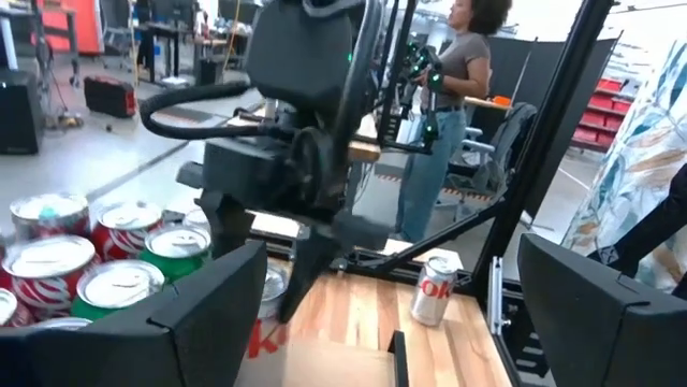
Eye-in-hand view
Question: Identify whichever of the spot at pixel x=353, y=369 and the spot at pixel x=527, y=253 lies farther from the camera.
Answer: spot at pixel x=353, y=369

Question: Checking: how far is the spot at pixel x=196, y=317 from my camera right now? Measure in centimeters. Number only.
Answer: 6.3

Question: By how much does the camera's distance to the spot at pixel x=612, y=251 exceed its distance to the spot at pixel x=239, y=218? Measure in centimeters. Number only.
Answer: 41.6

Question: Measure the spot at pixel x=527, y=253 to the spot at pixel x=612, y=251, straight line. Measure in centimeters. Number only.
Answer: 81.7

